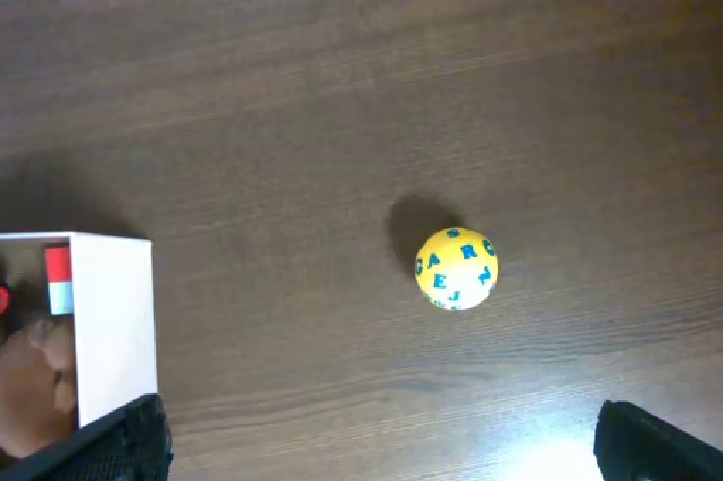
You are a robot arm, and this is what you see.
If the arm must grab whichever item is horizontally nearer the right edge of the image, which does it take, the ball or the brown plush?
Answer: The ball
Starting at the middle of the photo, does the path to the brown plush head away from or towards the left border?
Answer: Towards
